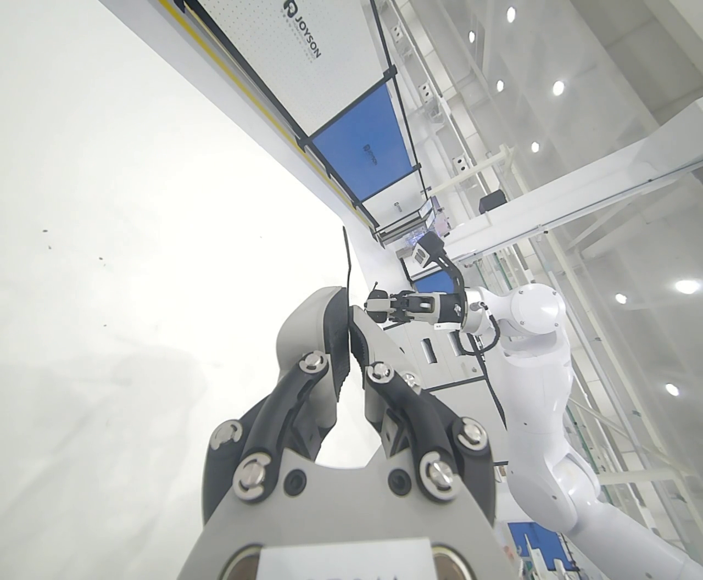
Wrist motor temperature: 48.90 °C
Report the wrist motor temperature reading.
48.90 °C
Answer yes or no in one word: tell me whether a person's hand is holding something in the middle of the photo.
no
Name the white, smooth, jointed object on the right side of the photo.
a robot arm
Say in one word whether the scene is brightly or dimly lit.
brightly
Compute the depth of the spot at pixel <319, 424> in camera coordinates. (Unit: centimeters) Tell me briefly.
Maybe 9.6 cm.
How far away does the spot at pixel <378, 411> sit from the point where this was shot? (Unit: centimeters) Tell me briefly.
Roughly 9.1 cm from the viewpoint.
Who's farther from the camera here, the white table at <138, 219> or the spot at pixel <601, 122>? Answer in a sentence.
I'd go with the spot at pixel <601, 122>.
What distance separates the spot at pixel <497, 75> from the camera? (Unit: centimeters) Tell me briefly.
About 352.4 cm.
